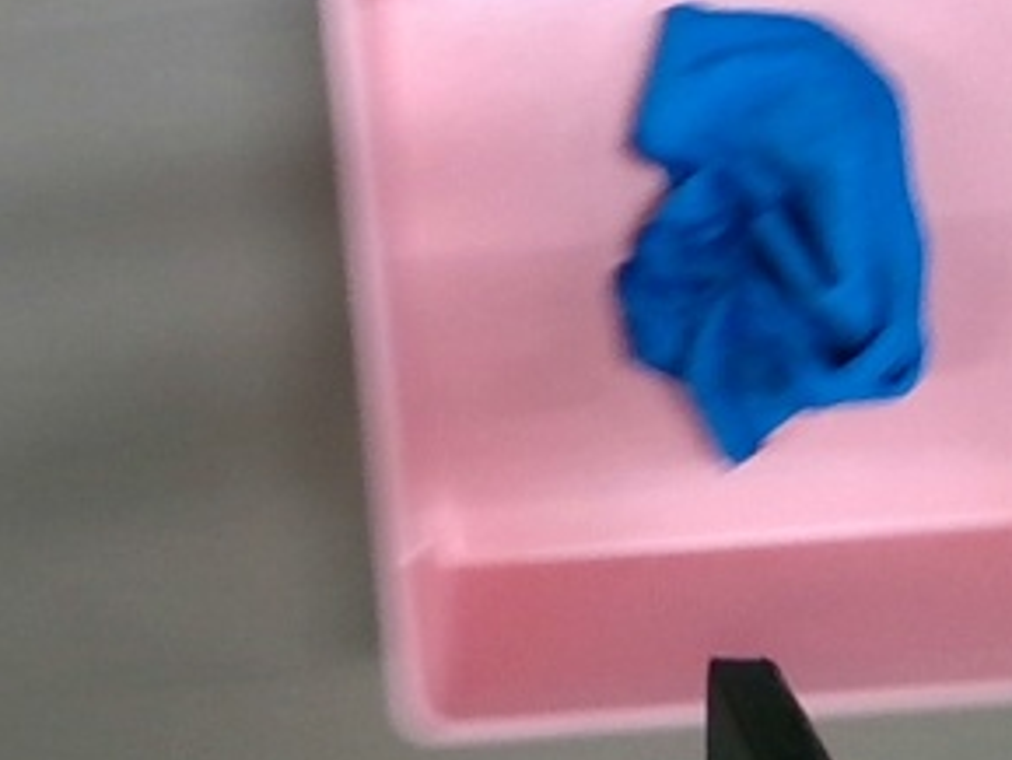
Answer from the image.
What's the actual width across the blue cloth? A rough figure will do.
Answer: 9 cm
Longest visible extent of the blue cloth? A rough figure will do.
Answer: 14 cm
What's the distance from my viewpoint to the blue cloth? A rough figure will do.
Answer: 45 cm
